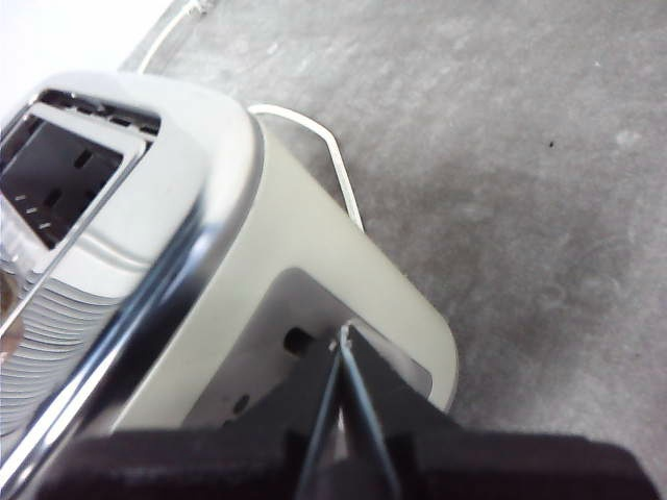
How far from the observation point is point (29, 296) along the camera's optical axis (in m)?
0.131

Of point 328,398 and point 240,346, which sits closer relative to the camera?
point 328,398

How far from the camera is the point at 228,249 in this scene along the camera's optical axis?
0.115 meters

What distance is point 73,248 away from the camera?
13.2 cm

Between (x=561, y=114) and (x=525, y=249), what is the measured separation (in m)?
0.093

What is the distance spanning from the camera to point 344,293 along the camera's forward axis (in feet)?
0.486

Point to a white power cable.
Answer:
(336, 156)

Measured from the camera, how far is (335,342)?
119 mm

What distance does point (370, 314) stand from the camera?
0.160 m

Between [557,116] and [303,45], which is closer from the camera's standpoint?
[557,116]

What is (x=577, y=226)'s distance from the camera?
24.6cm

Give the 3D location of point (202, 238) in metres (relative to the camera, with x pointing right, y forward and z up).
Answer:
(-0.033, 0.113, 0.002)

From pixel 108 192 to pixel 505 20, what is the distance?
324 millimetres

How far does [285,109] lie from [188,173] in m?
0.353

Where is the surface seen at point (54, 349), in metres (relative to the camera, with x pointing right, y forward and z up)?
(-0.069, 0.114, -0.024)

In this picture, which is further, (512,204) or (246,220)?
(512,204)

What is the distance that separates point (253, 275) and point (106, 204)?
5.0 centimetres

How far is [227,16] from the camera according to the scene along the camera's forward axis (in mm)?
663
